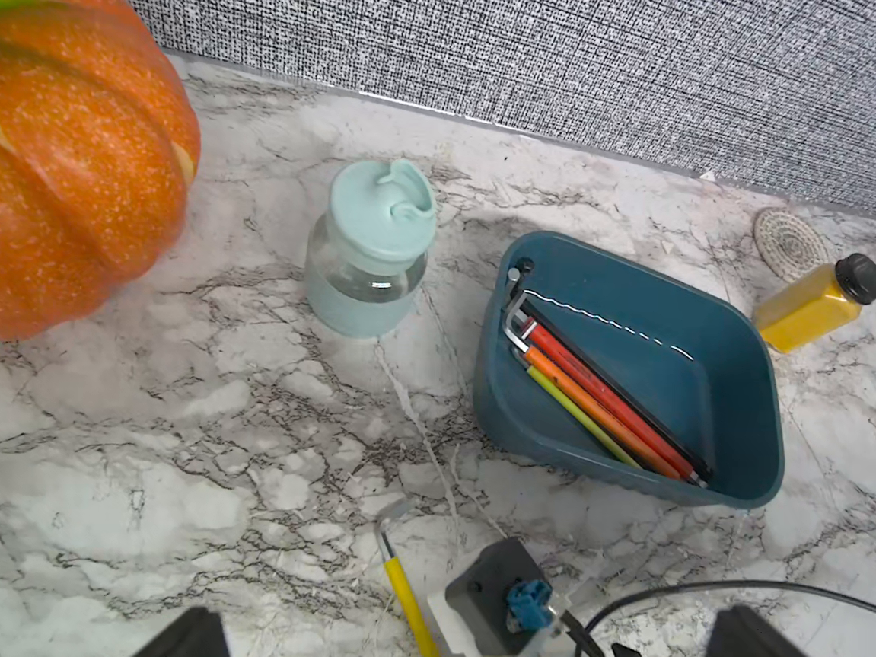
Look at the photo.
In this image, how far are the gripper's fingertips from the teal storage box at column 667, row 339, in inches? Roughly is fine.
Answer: 17
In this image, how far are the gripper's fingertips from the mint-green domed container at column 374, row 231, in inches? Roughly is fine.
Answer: 9
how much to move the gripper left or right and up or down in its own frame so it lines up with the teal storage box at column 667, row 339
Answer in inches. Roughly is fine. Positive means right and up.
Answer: (8, -5)
